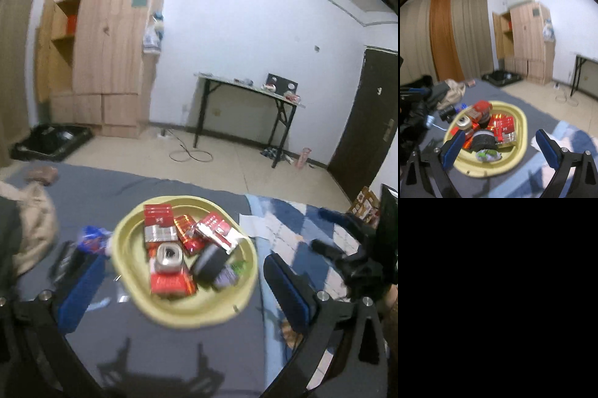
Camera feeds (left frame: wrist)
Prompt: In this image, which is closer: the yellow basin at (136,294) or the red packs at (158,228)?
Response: yellow basin

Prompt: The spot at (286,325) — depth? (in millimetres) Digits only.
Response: 283

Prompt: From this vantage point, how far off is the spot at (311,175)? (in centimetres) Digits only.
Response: 213.7

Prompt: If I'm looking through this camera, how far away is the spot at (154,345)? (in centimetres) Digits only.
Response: 22.6

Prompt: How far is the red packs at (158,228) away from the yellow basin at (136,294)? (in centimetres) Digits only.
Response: 13.2

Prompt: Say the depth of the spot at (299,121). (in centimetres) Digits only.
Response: 205.5

